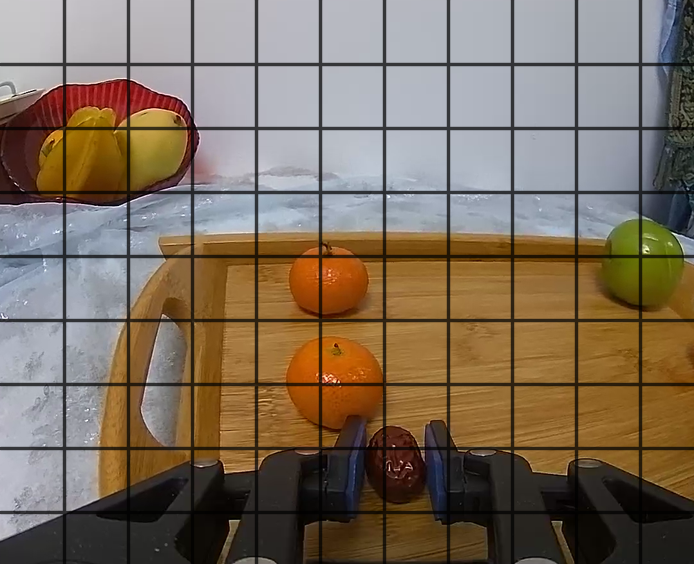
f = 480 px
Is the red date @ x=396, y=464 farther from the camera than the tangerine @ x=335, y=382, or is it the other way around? tangerine
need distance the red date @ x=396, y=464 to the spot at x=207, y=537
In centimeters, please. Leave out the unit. 6.7
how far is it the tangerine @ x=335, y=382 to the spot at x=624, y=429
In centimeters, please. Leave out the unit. 13.4
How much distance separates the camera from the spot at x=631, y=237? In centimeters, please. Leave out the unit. 26.9
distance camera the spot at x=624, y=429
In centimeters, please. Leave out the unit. 18.4
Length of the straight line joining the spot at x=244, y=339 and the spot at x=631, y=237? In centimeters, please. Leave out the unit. 24.1
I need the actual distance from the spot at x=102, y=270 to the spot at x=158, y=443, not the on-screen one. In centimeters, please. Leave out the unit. 19.4
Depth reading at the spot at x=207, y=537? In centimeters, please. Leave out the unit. 7.9
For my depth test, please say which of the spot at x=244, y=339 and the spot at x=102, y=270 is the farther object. spot at x=102, y=270
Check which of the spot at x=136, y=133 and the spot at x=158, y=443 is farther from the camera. spot at x=136, y=133
